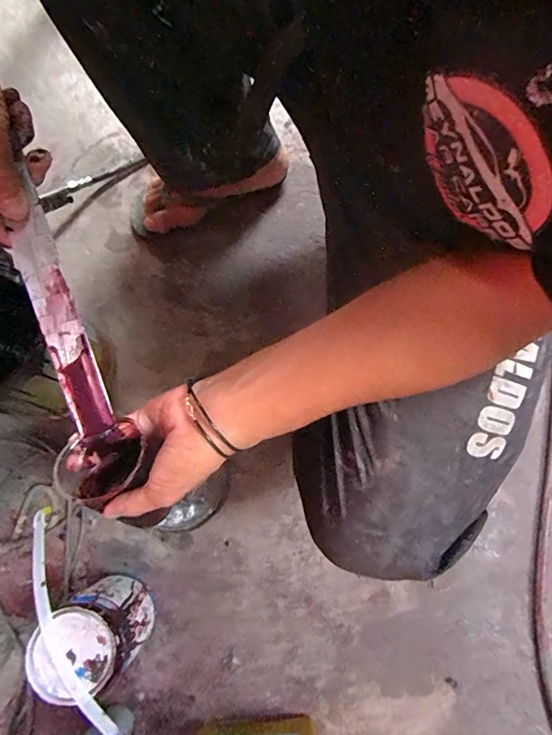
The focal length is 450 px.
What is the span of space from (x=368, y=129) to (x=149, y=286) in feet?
1.402

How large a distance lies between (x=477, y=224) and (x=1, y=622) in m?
0.682

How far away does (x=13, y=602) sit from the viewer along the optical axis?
0.608 m

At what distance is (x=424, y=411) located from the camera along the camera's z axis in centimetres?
34.1

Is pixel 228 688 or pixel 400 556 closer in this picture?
pixel 400 556

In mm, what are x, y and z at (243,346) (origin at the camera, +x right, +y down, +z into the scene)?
(-51, -32, 708)

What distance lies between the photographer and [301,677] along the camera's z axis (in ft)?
1.892

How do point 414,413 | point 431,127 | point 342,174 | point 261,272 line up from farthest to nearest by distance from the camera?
point 261,272, point 342,174, point 414,413, point 431,127

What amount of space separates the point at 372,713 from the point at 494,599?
21.3cm

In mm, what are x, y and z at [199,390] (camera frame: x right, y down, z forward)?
(-61, 18, 355)

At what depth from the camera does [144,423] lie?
39.7 centimetres

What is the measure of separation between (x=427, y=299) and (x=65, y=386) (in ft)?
0.959

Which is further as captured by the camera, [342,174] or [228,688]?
[228,688]

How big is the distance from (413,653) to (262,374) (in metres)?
0.479

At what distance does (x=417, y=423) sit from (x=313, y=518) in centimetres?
11.9

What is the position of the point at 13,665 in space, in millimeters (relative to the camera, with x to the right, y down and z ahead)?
(-342, 389, 585)

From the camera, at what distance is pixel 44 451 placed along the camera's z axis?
2.130ft

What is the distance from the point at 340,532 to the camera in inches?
13.96

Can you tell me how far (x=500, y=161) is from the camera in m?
0.185

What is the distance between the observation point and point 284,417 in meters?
0.339

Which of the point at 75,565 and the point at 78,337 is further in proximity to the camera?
the point at 75,565

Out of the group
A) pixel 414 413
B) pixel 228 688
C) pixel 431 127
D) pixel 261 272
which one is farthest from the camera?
pixel 261 272

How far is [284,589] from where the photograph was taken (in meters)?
0.607
